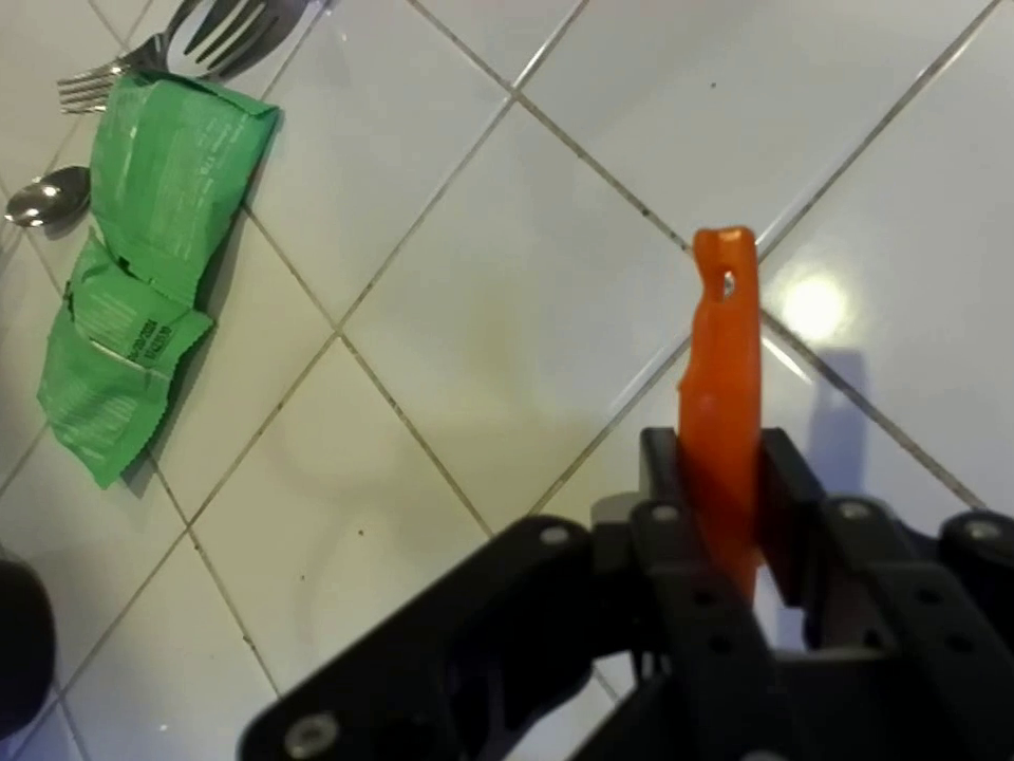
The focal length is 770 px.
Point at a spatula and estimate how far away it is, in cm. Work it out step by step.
Pixel: (724, 359)
Edges: (679, 413), (759, 413)
Size in the image = 759 - 679 = 80 px
Actual size ≈ 1.6 cm
Depth = focal length * actual size / size in the image = 770 * 1.6 / 80 = 15.4 cm
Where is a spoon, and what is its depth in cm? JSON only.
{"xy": [50, 198], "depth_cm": 38.3}
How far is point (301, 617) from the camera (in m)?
0.297
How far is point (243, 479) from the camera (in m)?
0.322
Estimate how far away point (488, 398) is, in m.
0.269
